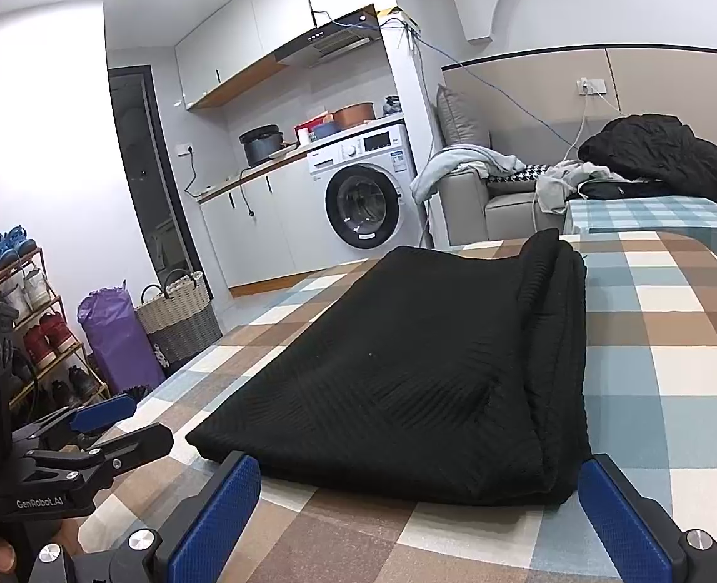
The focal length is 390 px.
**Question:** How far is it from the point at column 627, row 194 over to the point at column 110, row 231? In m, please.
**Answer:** 2.670 metres

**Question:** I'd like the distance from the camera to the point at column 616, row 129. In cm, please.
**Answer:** 151.3 centimetres

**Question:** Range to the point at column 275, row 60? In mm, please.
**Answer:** 2550 millimetres

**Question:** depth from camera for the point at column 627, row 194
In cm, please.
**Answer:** 129.9 centimetres

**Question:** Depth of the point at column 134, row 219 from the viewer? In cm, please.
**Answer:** 205.9 centimetres

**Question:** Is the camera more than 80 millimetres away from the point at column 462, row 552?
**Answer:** yes

